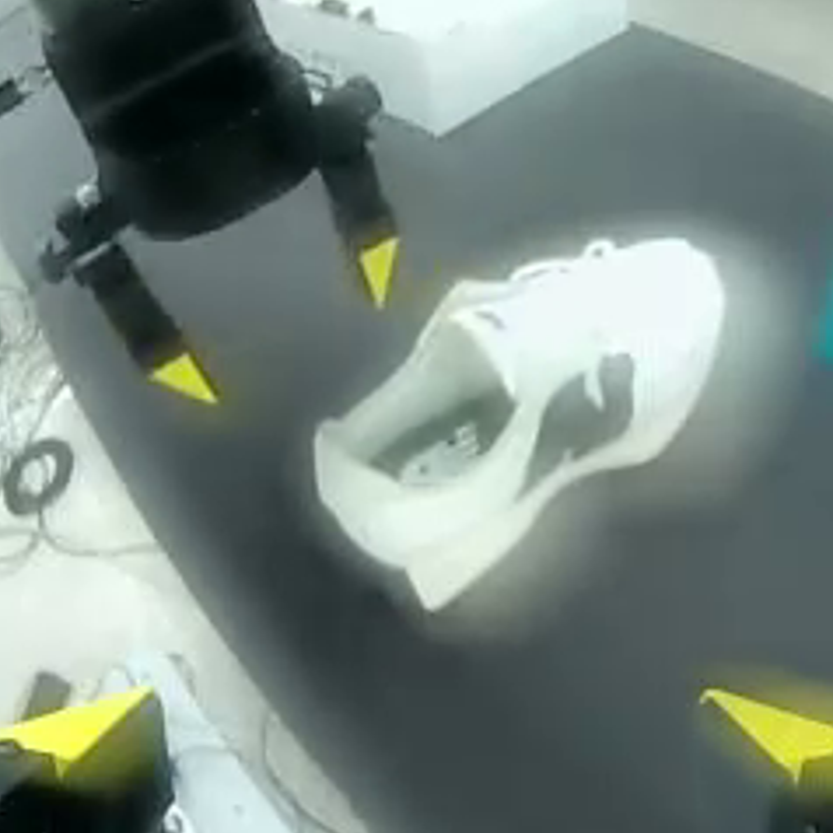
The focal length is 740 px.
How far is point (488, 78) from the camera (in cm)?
63.9
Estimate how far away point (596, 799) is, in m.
0.329
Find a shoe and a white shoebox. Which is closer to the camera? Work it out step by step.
Shoe: at (551, 376), depth ≈ 35.7 cm
White shoebox: at (467, 50), depth ≈ 60.3 cm
Comparison: 35.7 < 60.3
Closer to the camera: shoe
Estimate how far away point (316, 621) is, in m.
0.409
